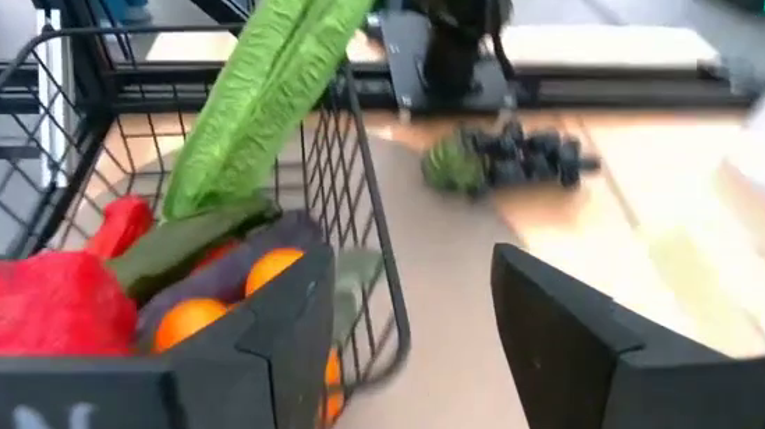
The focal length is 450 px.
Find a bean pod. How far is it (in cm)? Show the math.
Pixel: (287, 80)
Endpoints: (233, 51), (316, 102)
Span in pixels = √((316 − 233)² + (102 − 51)²) = 97 px
Actual span ≈ 6.4 cm
Depth = focal length × actual span ÷ span in pixels = 450 × 6.4 ÷ 97 = 29.7 cm
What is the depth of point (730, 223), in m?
0.388
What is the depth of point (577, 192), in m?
0.408
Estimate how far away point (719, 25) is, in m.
2.685
